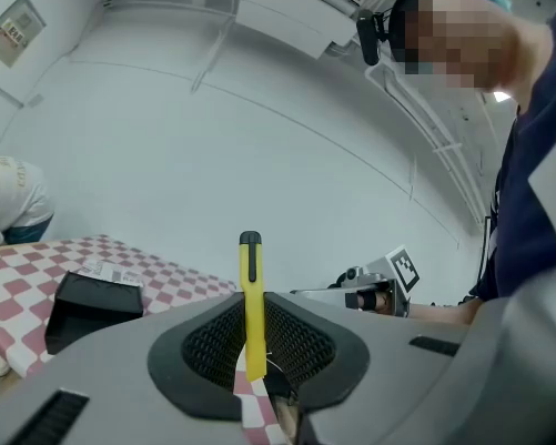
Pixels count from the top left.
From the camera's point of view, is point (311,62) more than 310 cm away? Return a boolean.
False
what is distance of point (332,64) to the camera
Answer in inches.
I'd say 53.9 in.
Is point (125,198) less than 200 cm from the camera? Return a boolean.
True
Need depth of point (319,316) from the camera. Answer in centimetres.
It's 7.2 cm away.
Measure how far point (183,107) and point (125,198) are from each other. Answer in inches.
I get 31.4 in.
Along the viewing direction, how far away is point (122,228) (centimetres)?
Its depth is about 85.9 cm.
